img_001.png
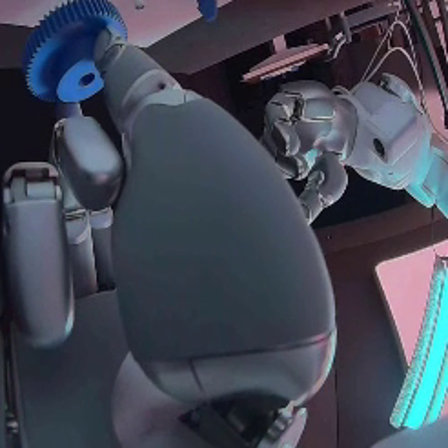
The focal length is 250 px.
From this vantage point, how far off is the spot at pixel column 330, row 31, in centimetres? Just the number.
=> 133.7
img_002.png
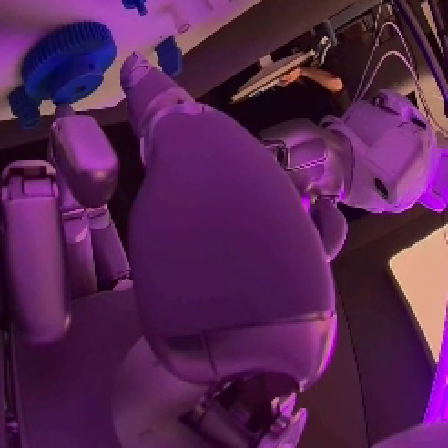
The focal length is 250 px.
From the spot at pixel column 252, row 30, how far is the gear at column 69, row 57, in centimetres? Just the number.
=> 26.8
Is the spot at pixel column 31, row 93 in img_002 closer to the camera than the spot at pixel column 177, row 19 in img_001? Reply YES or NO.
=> YES.
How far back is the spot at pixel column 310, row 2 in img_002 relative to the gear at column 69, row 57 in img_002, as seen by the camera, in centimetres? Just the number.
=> 20.1
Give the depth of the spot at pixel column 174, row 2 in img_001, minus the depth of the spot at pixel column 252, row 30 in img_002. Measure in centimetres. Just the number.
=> -9.0
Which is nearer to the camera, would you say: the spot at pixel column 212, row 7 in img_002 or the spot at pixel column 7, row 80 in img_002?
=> spot at pixel column 7, row 80 in img_002
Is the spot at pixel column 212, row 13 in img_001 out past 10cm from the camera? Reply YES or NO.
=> YES.
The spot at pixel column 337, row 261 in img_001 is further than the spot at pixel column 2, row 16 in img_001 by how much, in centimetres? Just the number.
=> 248.8
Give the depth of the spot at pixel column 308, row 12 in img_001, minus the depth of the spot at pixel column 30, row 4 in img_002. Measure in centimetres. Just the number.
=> 37.0
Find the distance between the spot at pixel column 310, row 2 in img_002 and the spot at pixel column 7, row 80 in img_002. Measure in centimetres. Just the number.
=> 38.2
